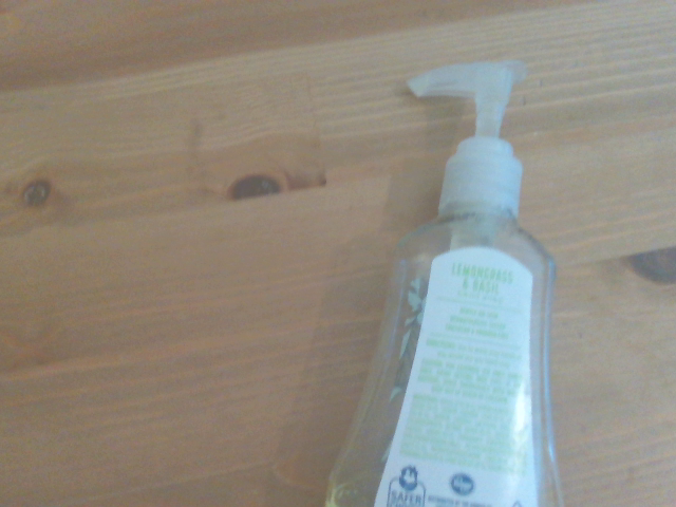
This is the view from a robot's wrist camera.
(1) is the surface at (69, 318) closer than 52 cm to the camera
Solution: yes
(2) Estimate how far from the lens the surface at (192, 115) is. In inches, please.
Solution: 10.0 in
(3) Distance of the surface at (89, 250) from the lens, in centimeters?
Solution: 23.9 cm
